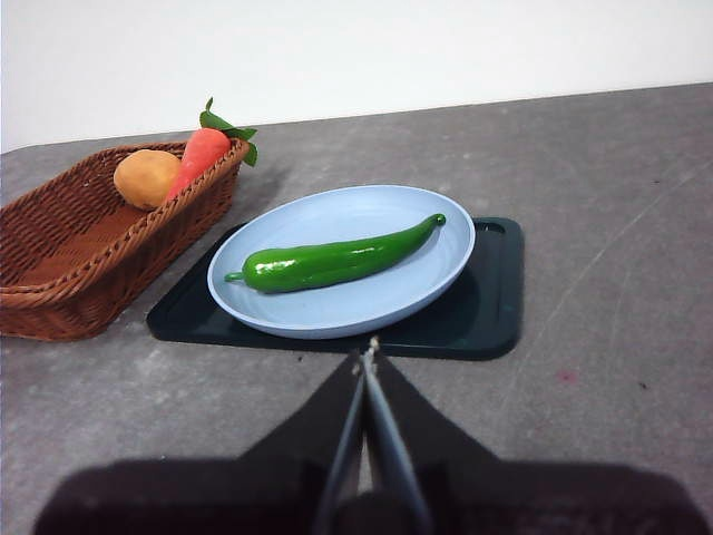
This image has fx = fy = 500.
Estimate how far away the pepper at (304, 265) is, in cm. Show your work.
Real span ≈ 15.2 cm
Opposite edges: (227, 281), (424, 241)
Span in pixels = √((424 − 227)² + (281 − 241)²) = 201 px
Depth = focal length × real span ÷ span in pixels = 500 × 15.2 ÷ 201 = 37.8 cm
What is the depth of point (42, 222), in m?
0.49
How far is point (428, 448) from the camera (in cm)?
8.2
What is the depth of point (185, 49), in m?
0.77
